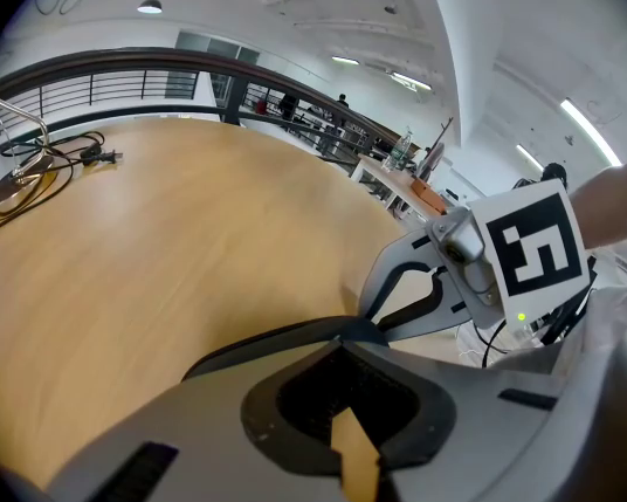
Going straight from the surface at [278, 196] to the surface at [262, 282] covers 7.4in.
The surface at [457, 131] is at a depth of 106.5in.
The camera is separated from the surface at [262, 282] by 7.3in.
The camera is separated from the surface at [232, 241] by 8.1in.
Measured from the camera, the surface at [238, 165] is 13.5in away.
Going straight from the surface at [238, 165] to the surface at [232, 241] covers 8.9in.
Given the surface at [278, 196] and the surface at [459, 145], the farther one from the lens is the surface at [459, 145].
